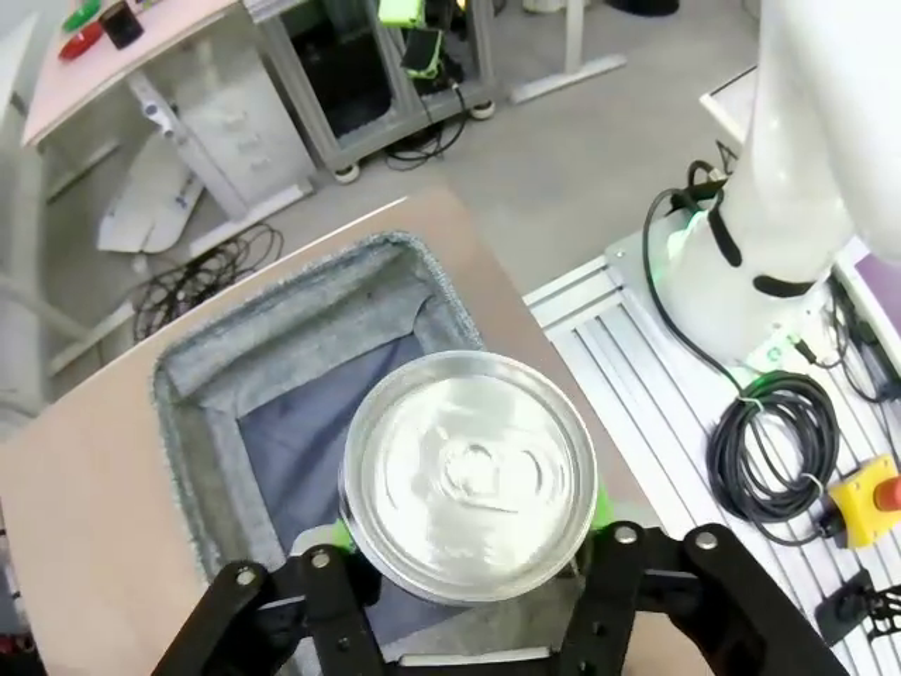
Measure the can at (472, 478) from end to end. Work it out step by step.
Physical size ≈ 5.8 cm
Edge pixels: (341, 478), (597, 478)
Apparent size = 597 - 341 = 256 px
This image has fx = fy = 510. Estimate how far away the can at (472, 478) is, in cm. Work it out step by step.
Depth = focal length * physical size / apparent size = 510 * 5.8 / 256 = 11.6 cm
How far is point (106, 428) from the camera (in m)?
0.399
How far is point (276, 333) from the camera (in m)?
0.354
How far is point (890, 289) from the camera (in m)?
0.431
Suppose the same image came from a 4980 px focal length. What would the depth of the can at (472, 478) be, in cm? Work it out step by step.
Depth = focal length * physical size / apparent size = 4980 * 5.8 / 256 = 112.8 cm
